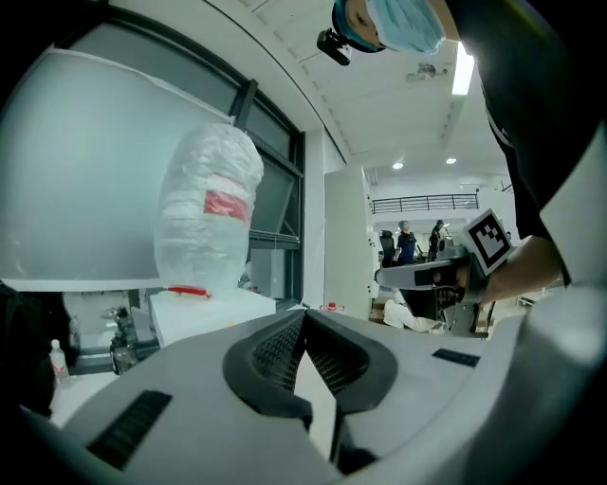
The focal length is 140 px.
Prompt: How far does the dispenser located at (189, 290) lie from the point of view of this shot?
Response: 0.27 metres.

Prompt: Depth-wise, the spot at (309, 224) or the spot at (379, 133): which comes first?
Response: The spot at (309, 224).

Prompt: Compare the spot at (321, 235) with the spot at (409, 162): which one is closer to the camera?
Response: The spot at (321, 235).

